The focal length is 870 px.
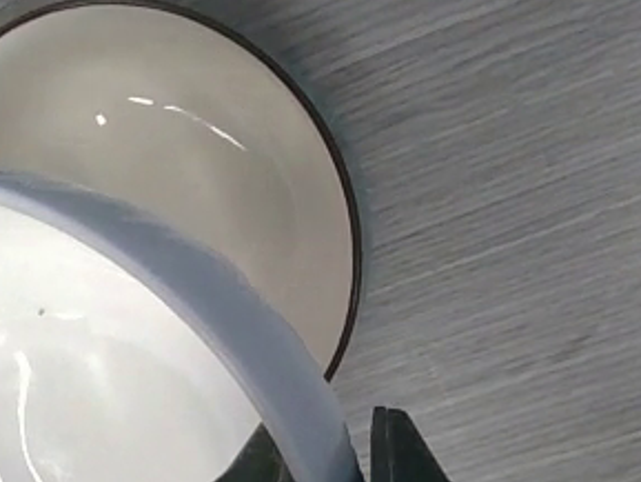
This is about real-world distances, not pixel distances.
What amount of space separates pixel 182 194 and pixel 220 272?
0.457ft

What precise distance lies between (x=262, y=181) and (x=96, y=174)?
49 millimetres

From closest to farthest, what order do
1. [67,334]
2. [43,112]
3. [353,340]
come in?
[67,334]
[43,112]
[353,340]

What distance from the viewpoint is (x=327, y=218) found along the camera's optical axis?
0.245 metres

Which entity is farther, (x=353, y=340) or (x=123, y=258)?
(x=353, y=340)

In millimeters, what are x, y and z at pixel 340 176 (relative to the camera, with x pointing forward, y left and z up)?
(241, -6, 17)

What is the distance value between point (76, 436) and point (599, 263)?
151 millimetres

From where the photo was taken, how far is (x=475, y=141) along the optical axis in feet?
0.813

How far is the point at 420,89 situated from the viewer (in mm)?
248

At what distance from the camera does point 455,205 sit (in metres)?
0.251

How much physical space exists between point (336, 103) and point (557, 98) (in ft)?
0.204

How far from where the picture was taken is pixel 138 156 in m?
0.258

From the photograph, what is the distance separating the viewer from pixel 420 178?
0.252m

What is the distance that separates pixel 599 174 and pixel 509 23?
4.9 cm

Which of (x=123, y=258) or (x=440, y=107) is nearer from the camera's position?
(x=123, y=258)

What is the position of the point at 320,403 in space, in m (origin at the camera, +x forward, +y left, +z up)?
(0.120, 0.000, -0.023)

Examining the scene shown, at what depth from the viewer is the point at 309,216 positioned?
0.812ft

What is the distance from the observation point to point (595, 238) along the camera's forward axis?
246mm

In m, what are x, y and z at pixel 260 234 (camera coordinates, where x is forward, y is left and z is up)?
(0.255, 0.017, 0.002)

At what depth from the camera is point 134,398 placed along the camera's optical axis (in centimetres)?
17.9

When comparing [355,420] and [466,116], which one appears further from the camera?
[355,420]

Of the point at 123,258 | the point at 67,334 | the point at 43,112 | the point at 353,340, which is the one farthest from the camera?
the point at 353,340
